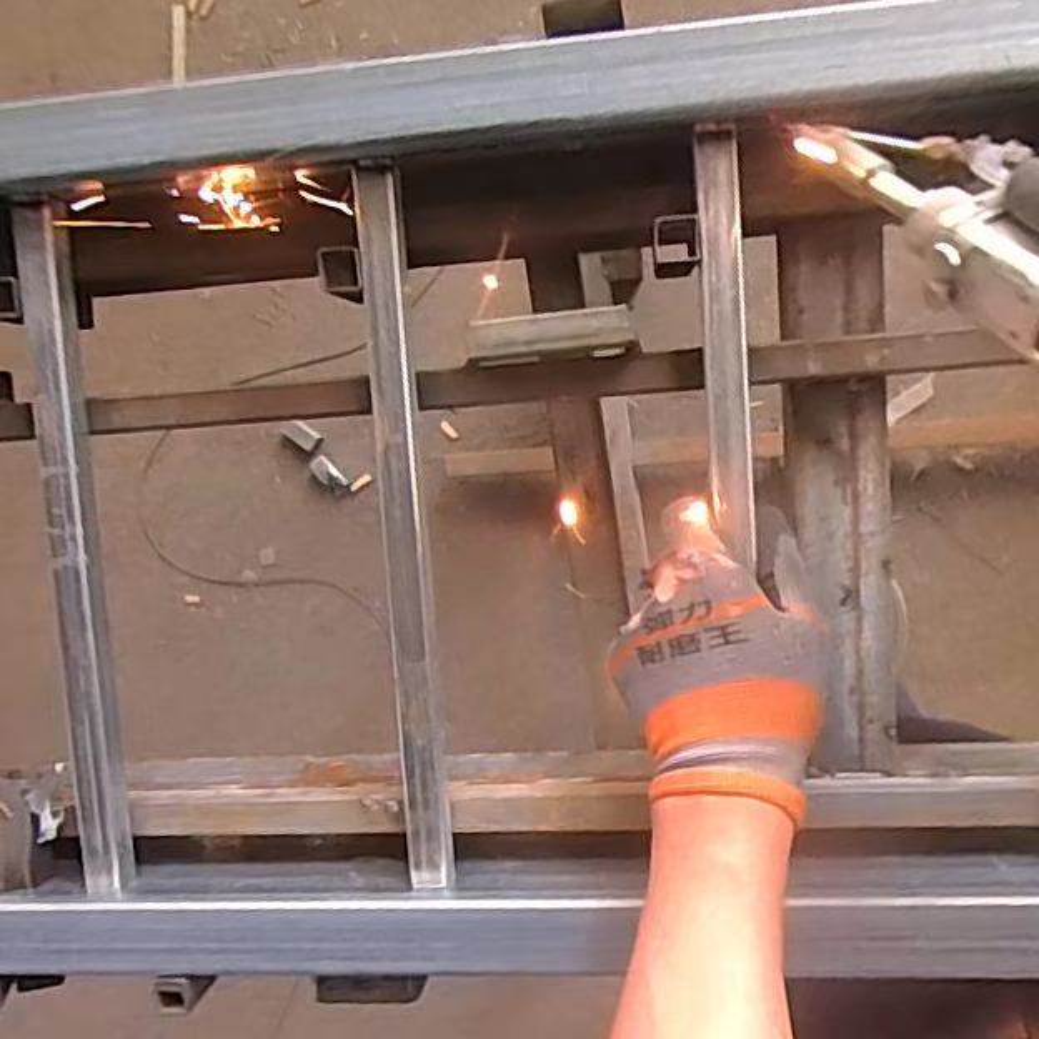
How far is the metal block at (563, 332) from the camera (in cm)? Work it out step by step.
Endpoints: (467, 346), (636, 329)
Actual size ≈ 8.4 cm
Size in pixels = √((636 - 467)² + (346 - 329)²) = 170 px
Focal length ≈ 960 px
Depth = focal length × actual size / size in pixels = 960 × 8.4 / 170 = 47.4 cm
